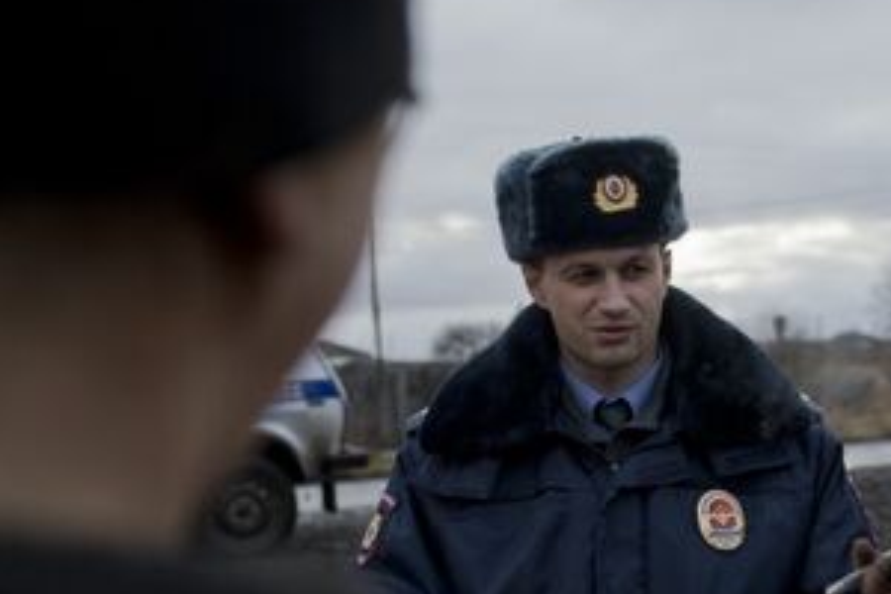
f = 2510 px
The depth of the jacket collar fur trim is 3.1 metres.
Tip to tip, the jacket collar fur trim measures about 0.4 metres.
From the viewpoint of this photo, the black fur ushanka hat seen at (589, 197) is 3.1 metres away.
